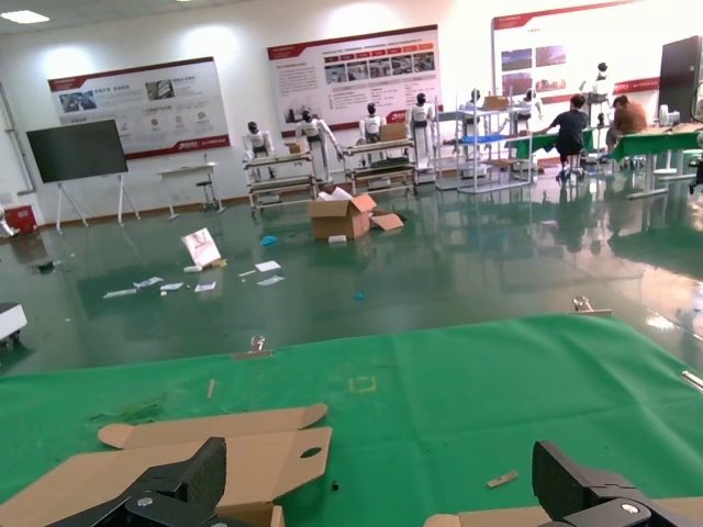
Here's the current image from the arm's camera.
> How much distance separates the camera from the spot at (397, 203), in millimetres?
5645 millimetres
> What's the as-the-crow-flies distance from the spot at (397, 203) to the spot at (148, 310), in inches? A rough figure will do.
135 inches
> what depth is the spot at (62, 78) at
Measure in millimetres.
5672 millimetres
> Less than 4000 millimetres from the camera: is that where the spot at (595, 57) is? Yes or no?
No
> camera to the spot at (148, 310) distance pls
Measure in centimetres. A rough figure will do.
317 centimetres
